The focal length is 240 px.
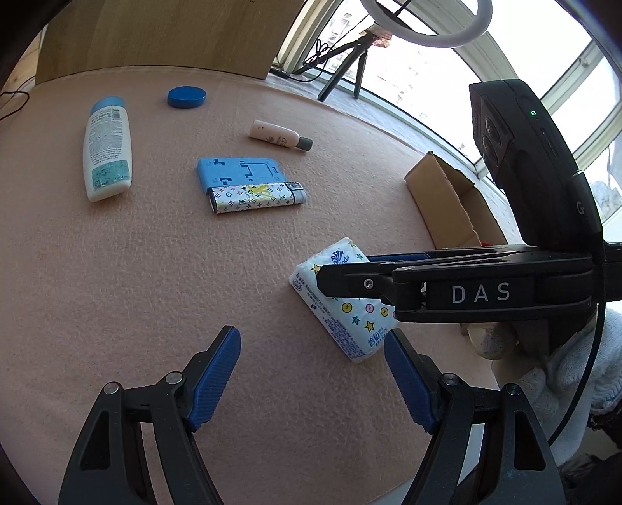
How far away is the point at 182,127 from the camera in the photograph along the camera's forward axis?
194mm

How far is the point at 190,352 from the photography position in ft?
0.384

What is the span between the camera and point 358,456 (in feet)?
0.408

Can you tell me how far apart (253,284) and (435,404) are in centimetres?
12.8

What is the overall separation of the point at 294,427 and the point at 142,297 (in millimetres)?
120

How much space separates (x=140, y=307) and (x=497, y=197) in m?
1.397

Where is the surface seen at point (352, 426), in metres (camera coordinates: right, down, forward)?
(0.027, 0.109, 0.135)

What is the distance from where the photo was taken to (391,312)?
0.510ft

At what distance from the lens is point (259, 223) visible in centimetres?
18.1

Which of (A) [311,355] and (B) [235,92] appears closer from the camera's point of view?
(A) [311,355]

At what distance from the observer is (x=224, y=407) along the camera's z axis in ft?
0.360

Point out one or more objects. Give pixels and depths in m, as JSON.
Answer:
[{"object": "tissue pack", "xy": [342, 314], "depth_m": 0.145}]

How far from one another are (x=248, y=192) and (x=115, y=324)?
13.5cm

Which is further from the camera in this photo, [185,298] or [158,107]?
[158,107]

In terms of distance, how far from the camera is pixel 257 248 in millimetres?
170

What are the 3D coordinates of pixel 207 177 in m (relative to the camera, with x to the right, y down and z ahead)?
(-0.084, -0.070, 0.169)

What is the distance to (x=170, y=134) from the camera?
0.600 feet

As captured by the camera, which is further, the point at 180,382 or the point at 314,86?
the point at 314,86
